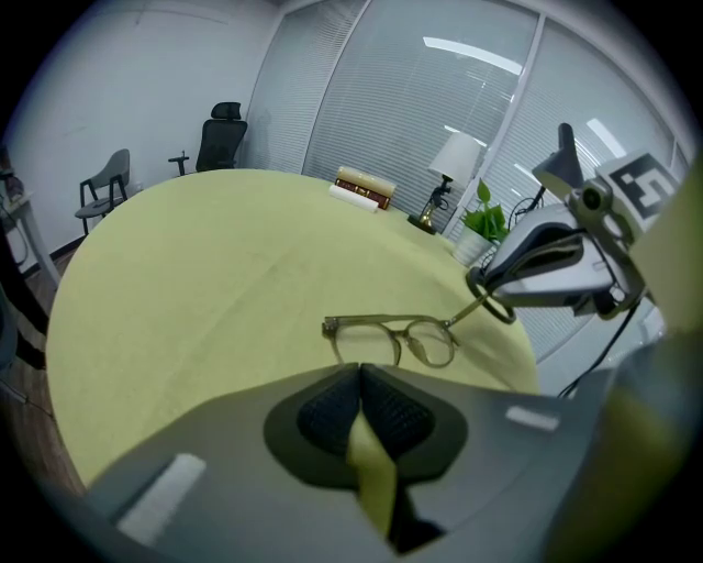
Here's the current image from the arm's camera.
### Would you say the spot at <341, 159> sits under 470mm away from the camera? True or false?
False.

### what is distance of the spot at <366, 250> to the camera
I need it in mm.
About 267mm.

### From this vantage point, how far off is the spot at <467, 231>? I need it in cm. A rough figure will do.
About 40cm.

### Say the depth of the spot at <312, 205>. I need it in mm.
About 360mm.

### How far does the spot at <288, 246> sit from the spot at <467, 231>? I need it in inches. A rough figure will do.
About 18in.

